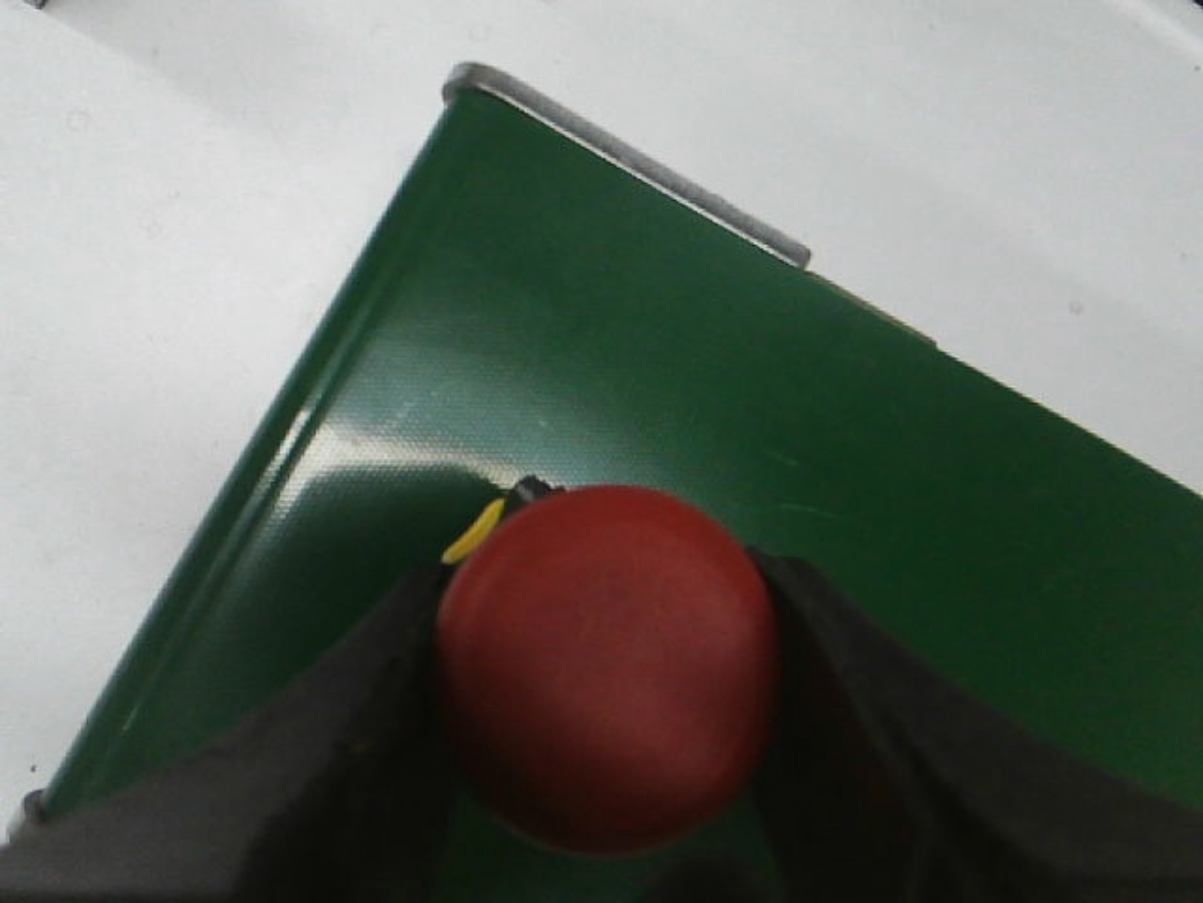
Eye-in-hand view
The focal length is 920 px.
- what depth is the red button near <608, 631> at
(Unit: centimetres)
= 10.1
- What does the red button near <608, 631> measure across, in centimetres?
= 3.8
